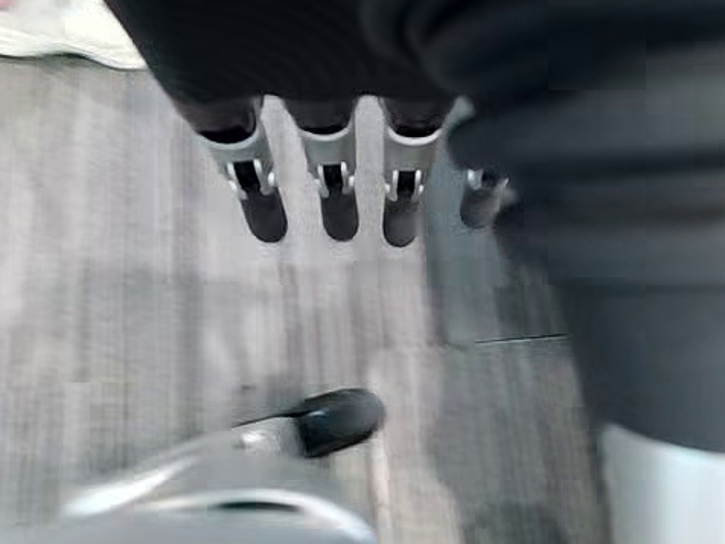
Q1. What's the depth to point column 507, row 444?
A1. 0.553 meters

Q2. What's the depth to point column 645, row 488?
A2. 0.071 meters

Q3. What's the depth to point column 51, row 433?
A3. 0.495 meters

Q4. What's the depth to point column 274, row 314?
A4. 0.555 meters

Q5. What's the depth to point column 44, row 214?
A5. 0.541 meters

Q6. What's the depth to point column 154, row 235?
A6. 0.555 meters

